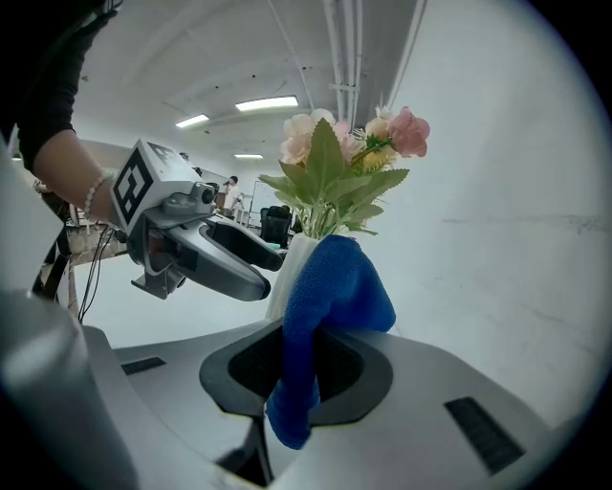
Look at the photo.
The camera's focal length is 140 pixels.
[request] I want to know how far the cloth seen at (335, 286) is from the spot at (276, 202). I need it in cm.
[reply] 389.5
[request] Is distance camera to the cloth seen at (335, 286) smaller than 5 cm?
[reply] no
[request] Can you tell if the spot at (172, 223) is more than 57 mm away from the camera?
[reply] yes
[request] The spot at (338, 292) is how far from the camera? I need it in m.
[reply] 0.079
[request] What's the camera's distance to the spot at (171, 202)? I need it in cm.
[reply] 10.2
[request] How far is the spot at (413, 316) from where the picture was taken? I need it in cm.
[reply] 29.3
